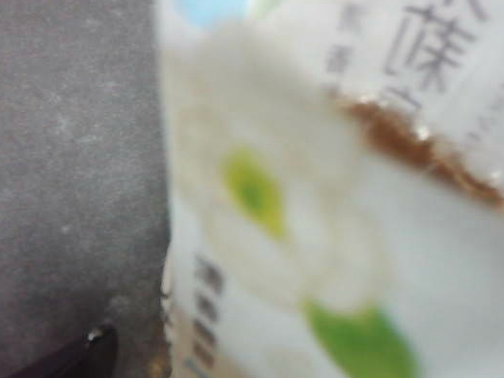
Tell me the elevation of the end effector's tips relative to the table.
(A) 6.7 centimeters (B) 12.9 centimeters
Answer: (A) 6.7 centimeters
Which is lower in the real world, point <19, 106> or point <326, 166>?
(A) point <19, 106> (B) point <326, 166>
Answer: (A) point <19, 106>
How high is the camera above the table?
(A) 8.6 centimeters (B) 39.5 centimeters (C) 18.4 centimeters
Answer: (C) 18.4 centimeters
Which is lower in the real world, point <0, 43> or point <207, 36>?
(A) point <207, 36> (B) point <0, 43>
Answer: (B) point <0, 43>
